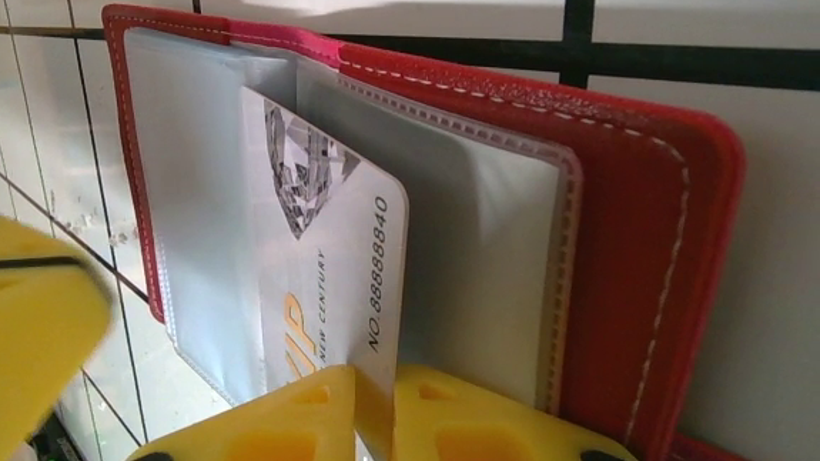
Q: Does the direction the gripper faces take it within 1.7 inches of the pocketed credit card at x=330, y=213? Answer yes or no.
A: yes
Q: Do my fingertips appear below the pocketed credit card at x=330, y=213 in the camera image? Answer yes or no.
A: yes
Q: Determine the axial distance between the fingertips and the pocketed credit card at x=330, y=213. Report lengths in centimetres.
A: 0.6
